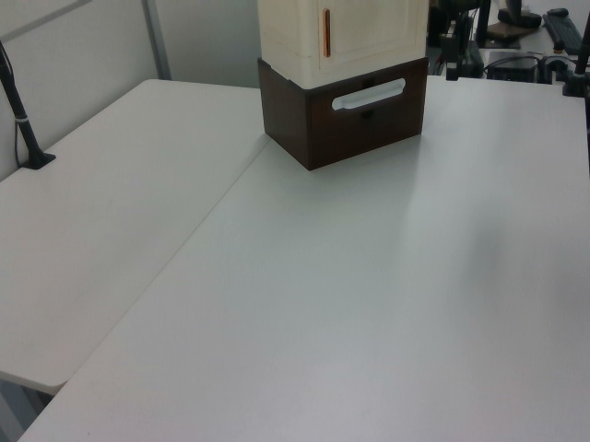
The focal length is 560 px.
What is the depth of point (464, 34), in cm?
98.4
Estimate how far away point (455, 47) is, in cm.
96.9
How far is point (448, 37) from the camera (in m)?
0.955
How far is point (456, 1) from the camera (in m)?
0.944
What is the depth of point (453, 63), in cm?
102.2
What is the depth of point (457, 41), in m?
0.956
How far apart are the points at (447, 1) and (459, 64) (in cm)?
11.8
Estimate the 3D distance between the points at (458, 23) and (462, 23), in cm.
1.1
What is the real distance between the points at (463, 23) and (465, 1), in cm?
4.0
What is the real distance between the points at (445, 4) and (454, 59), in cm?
9.7
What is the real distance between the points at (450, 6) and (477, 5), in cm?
4.4
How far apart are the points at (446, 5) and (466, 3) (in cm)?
3.3
